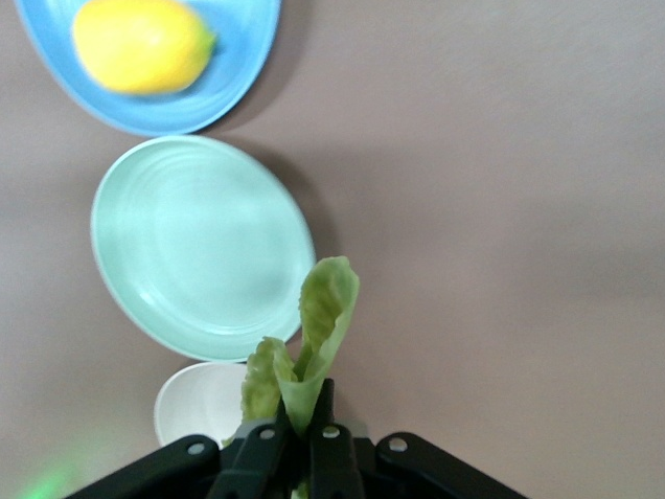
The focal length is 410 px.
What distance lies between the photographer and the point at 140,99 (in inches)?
11.74

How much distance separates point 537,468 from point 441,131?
0.993ft

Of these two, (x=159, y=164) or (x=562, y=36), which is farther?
(x=159, y=164)

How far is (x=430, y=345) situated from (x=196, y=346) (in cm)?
20.4

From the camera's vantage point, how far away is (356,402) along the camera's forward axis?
37.6 cm

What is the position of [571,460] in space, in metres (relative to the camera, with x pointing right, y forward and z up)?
(0.205, 0.341, -0.181)

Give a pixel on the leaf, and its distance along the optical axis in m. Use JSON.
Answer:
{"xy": [310, 348], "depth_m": 0.154}

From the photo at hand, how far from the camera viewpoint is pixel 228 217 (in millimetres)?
322

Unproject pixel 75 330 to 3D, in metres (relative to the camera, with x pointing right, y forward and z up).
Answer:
(-0.273, 0.429, -0.086)

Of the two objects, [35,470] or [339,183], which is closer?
[339,183]

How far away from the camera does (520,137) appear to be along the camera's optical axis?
266 mm

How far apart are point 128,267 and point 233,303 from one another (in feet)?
0.319

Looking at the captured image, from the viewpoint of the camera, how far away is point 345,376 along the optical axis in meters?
0.368

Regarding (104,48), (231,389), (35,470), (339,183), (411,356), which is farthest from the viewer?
(35,470)

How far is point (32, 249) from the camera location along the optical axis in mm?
403

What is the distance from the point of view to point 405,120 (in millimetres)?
279

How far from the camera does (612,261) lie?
280 millimetres

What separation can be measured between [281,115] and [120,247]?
18.0 cm
